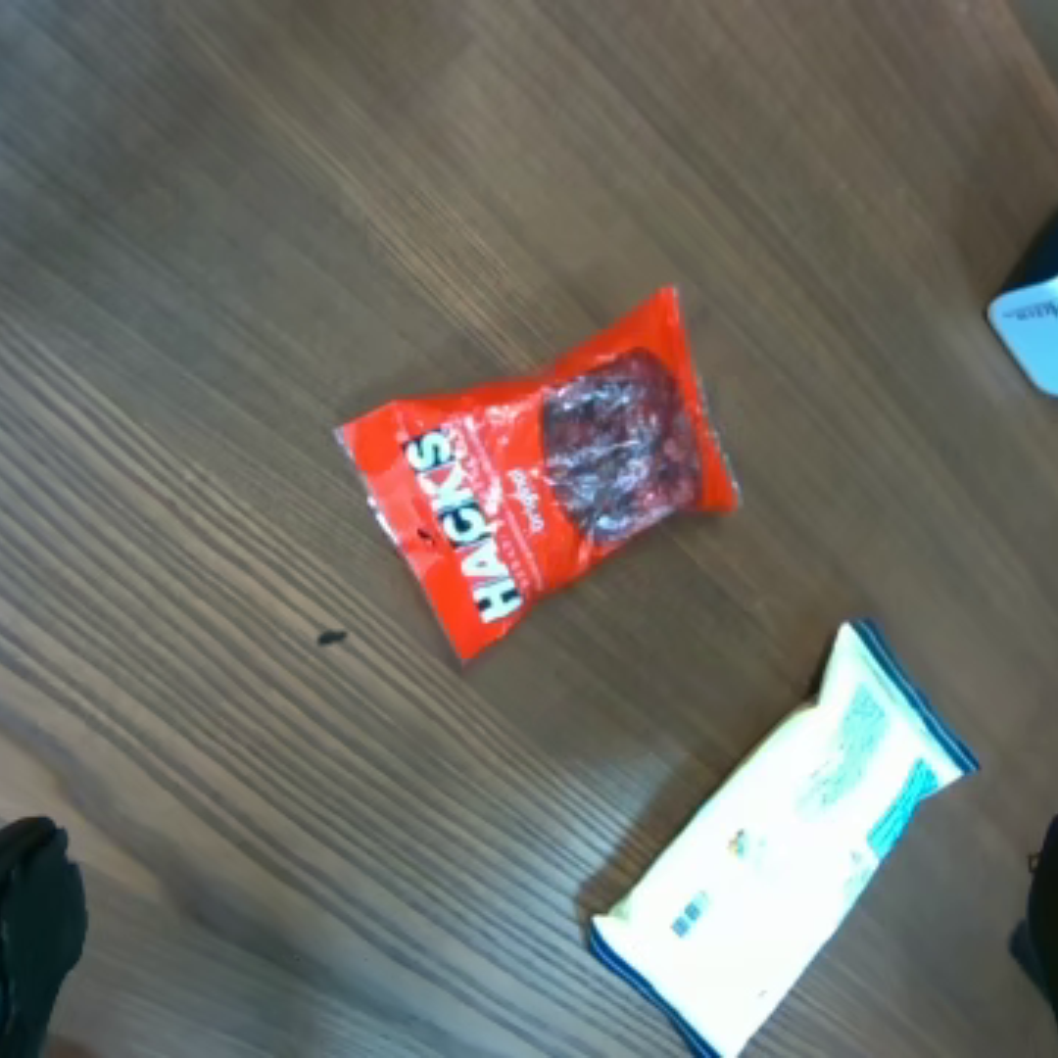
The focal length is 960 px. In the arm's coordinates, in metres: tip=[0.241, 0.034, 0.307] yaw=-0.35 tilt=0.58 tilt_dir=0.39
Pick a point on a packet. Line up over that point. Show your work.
Packet: pixel (527, 468)
Spot straight below the gripper: (207, 555)
Gap right in the image ≈ 0.127 m
Gap up in the image ≈ 0.036 m
Image right, in the arm's axes = (cos(yaw), sin(yaw)) = (cos(-0.35), sin(-0.35)) = (0.939, -0.343)
Image up, in the arm's axes = (-sin(yaw), cos(yaw)) = (0.343, 0.939)
Move = gap right · image right + gap up · image up = 0.127 · (0.939, -0.343) + 0.036 · (0.343, 0.939) = (0.132, -0.010) m
Target = tip + move = (0.241, 0.034) + (0.132, -0.010) = (0.373, 0.024) m
Distance to move = √(0.132² + (-0.010)²) = 0.132 m
Lined up before moving (within 0.02 m)? 0.132 ≥ 0.02, so no
